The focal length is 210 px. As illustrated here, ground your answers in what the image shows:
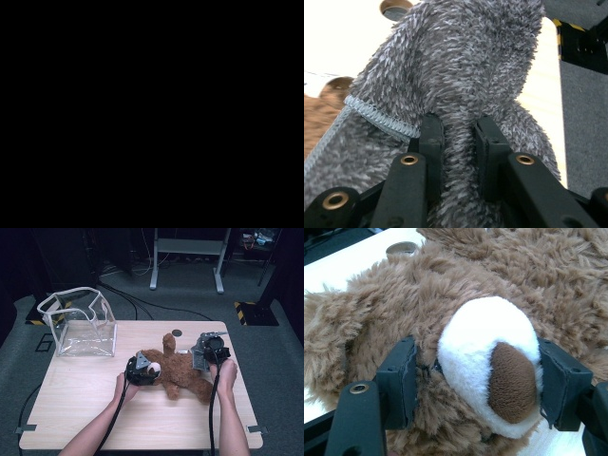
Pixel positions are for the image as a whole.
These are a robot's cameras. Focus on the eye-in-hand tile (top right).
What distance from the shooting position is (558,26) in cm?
138.6

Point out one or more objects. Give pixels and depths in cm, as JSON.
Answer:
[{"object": "black-yellow block", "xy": [582, 46], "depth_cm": 134.2}, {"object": "grey cloth", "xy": [464, 57], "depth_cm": 9.5}]

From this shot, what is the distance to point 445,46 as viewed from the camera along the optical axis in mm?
95

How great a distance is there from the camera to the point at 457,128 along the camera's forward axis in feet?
0.30

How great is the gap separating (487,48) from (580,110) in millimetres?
1224

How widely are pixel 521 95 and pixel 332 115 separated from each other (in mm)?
228

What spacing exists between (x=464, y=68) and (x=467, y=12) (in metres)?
0.03

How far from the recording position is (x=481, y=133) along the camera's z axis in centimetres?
8.5

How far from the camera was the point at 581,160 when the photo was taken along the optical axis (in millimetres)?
1025

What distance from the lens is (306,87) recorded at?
20.9 centimetres

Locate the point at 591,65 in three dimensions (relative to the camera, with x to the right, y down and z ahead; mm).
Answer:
(800, -291, 1299)

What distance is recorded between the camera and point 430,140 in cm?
7.6

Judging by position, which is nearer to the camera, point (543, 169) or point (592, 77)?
point (543, 169)

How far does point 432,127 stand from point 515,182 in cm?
3.7

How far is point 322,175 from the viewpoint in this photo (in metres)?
0.09

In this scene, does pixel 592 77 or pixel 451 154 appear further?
pixel 592 77

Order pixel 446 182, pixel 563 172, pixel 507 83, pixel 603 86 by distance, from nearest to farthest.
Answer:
pixel 446 182
pixel 507 83
pixel 563 172
pixel 603 86

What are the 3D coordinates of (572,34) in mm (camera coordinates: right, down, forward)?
(730, -501, 1368)
